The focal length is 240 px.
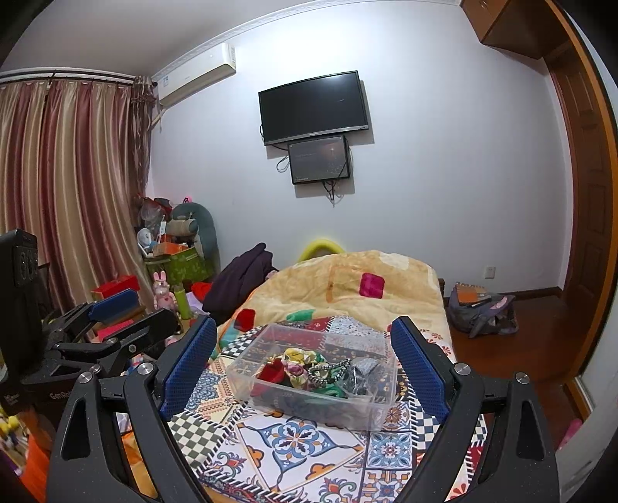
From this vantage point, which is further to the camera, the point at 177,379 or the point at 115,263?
the point at 115,263

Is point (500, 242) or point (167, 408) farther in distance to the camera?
point (500, 242)

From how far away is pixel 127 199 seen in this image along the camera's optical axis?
5.610ft

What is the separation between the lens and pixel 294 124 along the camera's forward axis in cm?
144.3

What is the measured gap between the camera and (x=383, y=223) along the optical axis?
1552 millimetres

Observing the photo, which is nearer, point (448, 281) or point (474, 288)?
point (474, 288)

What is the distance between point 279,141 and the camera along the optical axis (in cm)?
151.7

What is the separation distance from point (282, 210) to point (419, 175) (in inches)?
39.65

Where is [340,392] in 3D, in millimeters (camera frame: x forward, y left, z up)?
(287, -53, -186)

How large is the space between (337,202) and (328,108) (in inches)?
25.94

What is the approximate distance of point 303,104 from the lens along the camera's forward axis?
4.535 ft

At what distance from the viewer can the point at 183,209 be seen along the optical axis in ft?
6.21

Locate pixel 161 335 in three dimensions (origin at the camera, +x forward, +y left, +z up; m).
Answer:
(0.125, 0.088, -0.049)

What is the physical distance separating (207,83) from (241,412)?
2.32 m

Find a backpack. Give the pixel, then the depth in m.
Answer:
(483, 309), 1.086 m

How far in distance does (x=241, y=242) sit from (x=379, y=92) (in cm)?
156.0

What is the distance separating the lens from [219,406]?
34.2 centimetres

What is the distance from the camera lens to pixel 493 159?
1.15 m
